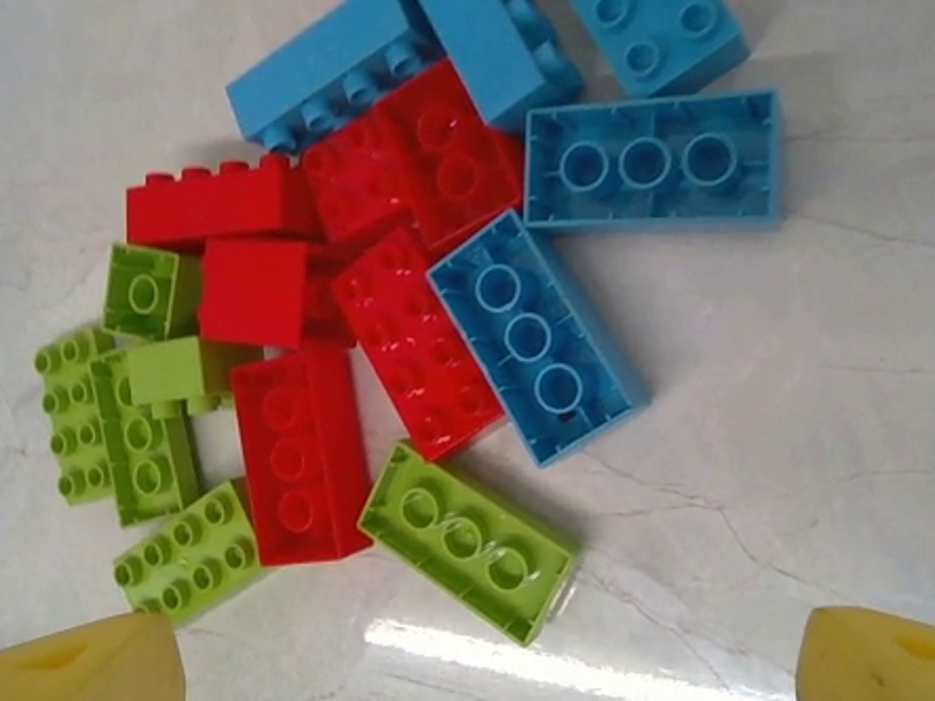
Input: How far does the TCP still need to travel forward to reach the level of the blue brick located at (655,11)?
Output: 16.0cm
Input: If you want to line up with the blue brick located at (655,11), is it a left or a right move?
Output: right
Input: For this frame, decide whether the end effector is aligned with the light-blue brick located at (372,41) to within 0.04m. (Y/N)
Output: N
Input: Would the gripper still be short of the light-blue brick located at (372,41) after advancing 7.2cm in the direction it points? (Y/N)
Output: Y
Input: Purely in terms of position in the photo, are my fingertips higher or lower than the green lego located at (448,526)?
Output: lower
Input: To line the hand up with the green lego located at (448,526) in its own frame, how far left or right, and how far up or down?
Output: 0.9cm left, then 8.4cm down
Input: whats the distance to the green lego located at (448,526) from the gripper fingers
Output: 15.3cm
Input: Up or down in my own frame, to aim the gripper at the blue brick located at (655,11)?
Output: up
